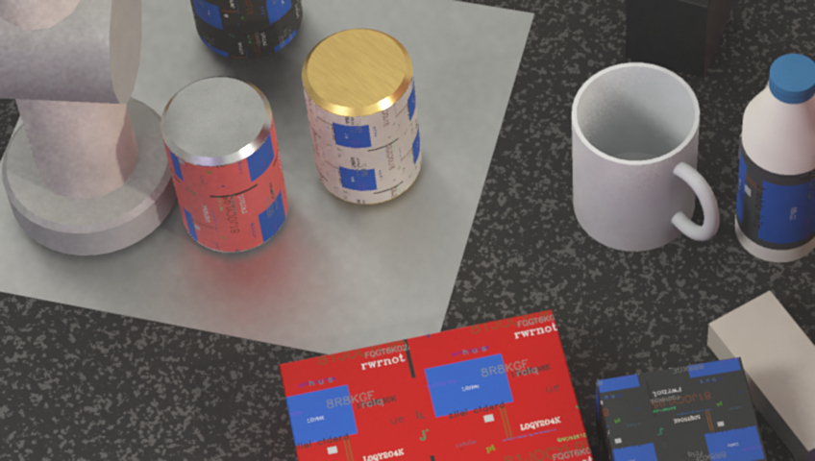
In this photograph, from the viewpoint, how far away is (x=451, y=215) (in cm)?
172.7

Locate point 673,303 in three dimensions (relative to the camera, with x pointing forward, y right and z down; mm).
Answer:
(1677, 178, 49)

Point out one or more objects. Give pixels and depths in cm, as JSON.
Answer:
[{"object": "bottle", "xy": [778, 164], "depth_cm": 159.8}, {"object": "can", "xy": [225, 163], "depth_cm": 163.3}]

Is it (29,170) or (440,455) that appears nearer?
(440,455)

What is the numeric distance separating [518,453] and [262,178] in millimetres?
264

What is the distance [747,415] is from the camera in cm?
155.5

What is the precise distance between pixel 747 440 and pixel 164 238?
43.9 centimetres

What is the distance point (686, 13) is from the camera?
172.8 centimetres

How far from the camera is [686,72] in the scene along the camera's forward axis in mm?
1781

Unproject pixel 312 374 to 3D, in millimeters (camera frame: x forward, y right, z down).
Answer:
(1597, -60, 92)

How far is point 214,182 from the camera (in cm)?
164.9

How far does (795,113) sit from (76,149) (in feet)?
1.55

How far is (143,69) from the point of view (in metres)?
1.82

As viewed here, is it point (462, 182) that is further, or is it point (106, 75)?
point (462, 182)

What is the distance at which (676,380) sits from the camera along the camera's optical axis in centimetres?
157.2

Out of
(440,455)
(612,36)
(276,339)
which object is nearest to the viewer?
(440,455)

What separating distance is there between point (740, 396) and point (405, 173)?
0.30 meters

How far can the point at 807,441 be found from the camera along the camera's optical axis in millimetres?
1582
